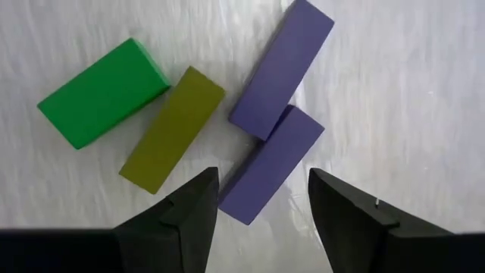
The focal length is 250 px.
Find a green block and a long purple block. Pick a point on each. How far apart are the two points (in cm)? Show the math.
Green block: pixel (120, 83), depth ≈ 12.4 cm
Long purple block: pixel (261, 174), depth ≈ 14.5 cm
Offset across the image ≈ 8.9 cm
Depth offset = 14.5 − 12.4 = 2.1 cm
Total distance = √(offset across the image² + depth offset²) = √(8.9² + 2.1²) = 9.1 cm
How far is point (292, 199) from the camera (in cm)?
16.7
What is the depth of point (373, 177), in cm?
16.9
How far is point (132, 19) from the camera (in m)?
0.137
